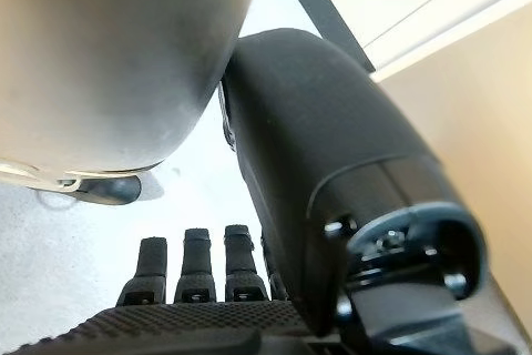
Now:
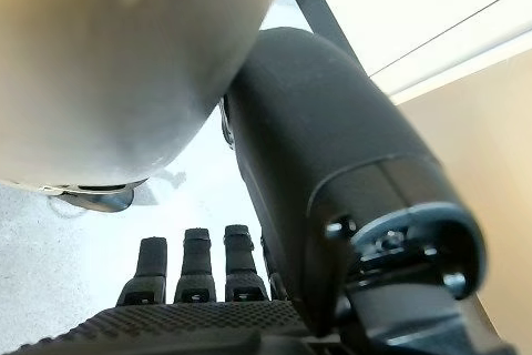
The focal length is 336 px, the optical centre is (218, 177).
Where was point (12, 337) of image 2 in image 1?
[38, 333]
